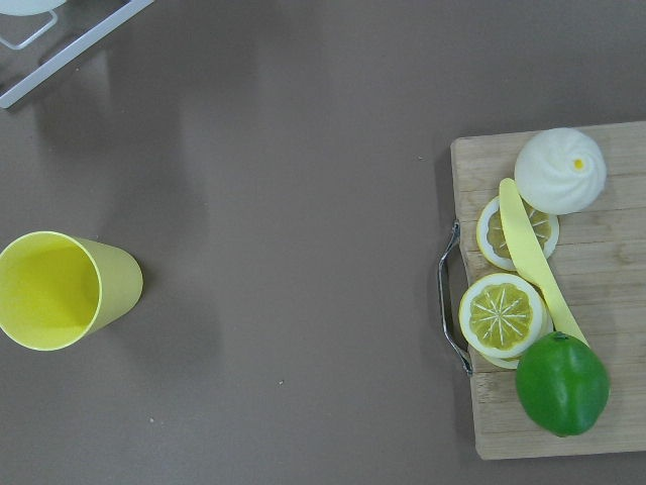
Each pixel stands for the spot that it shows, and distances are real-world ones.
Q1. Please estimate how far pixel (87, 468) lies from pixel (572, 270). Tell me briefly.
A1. Approximately 16.0 in.

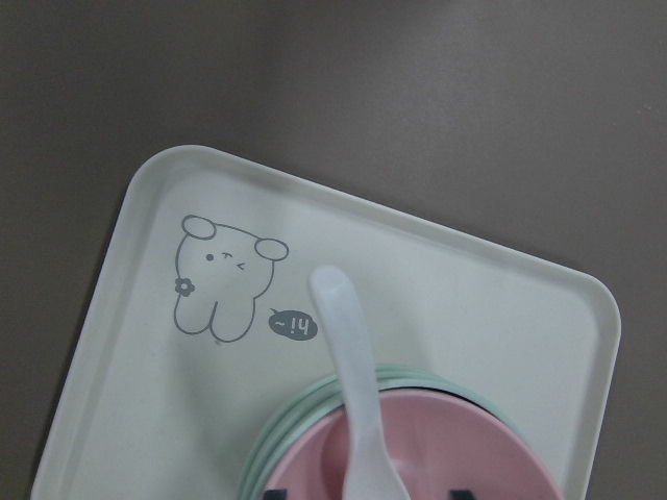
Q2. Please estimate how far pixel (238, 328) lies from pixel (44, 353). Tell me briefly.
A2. Approximately 3.9 in.

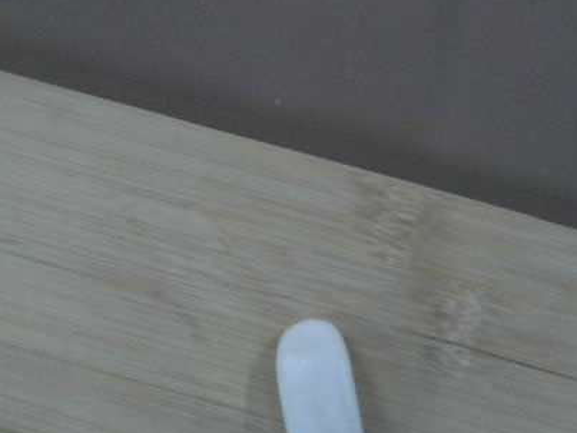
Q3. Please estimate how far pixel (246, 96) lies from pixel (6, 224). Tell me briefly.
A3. Approximately 2.7 in.

